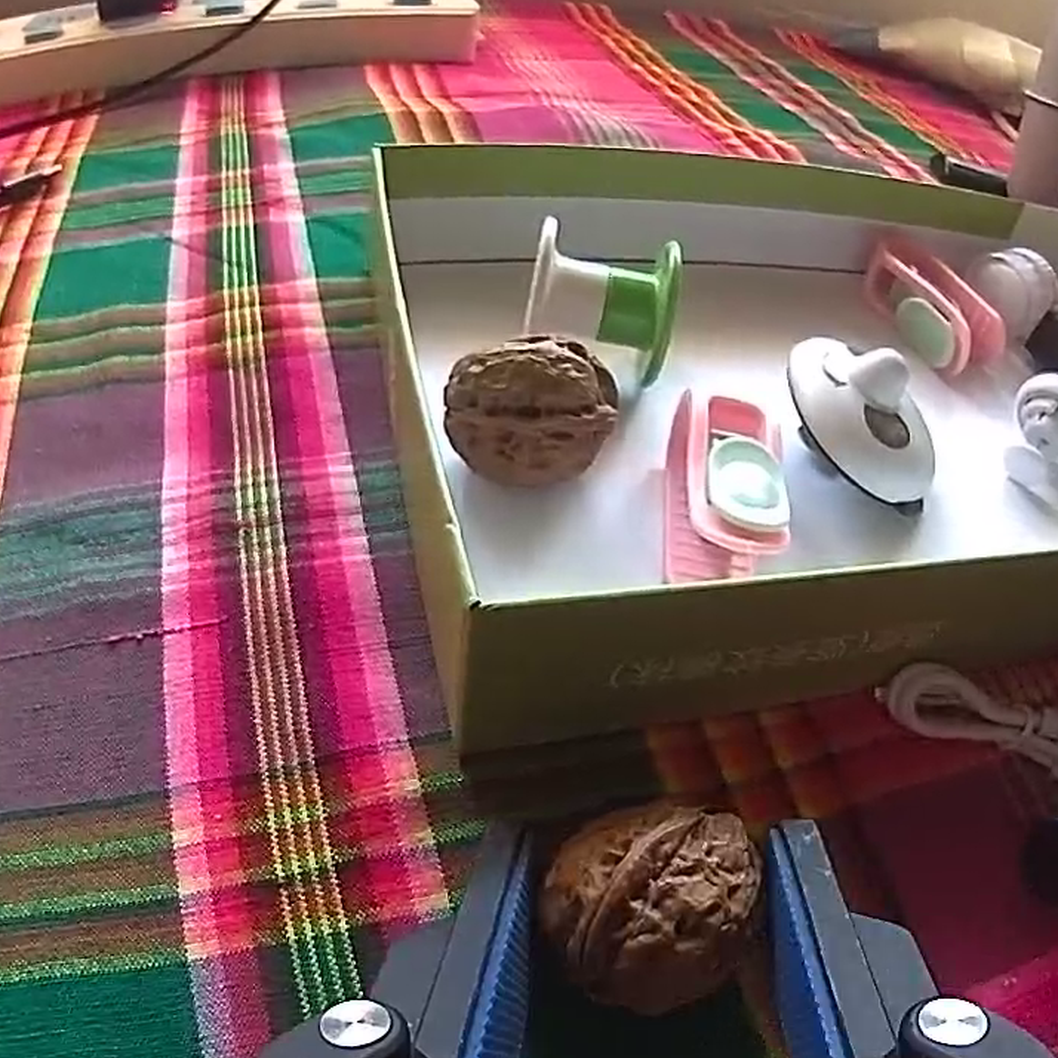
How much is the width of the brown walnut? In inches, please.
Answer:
1.1
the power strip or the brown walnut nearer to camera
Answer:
brown walnut
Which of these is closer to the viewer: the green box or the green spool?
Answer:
green box
